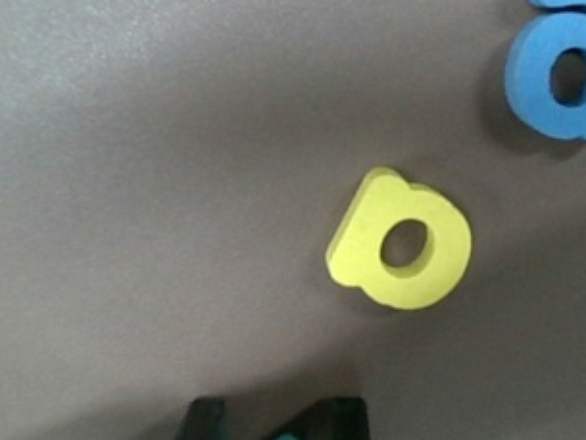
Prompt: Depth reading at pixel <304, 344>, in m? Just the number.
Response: 0.160

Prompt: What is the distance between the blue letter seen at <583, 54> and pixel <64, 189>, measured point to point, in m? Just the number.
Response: 0.108

